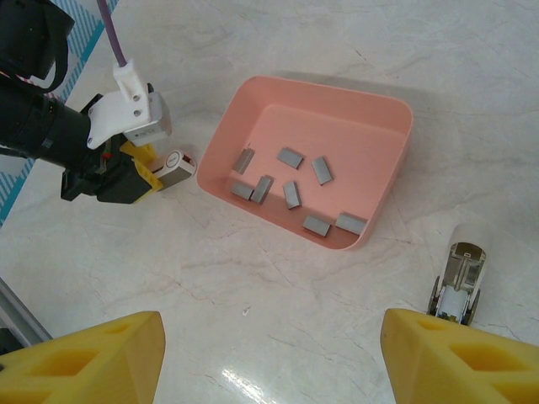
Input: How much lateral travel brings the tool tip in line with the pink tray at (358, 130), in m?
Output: 0.085 metres right.
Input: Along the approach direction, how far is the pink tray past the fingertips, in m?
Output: Something like 0.245 metres.
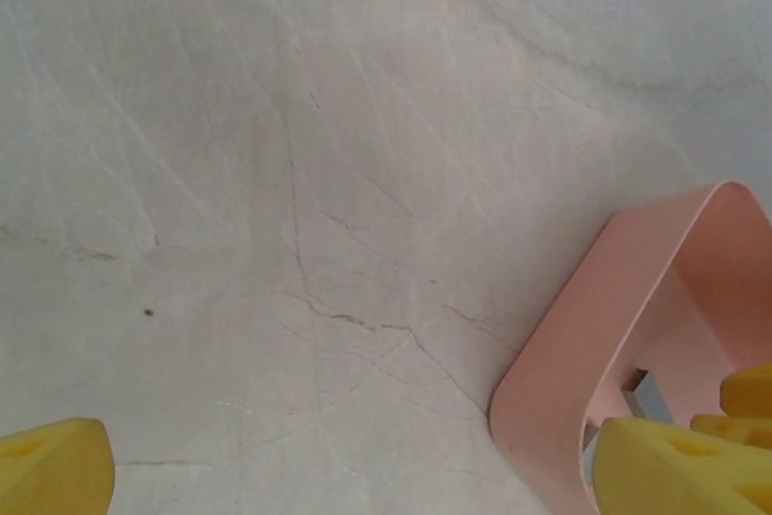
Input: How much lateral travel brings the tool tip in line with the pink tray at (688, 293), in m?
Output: 0.148 metres right.
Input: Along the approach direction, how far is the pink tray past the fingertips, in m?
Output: Something like 0.152 metres.
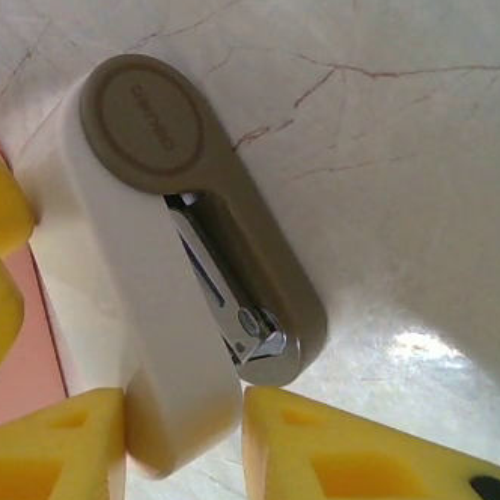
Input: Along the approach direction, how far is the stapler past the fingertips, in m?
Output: Something like 0.007 metres.
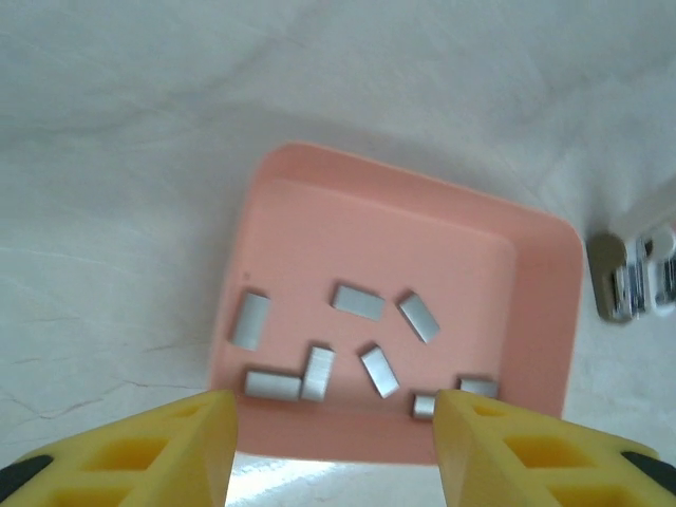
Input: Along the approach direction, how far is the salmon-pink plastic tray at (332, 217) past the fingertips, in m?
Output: Something like 0.139 metres.
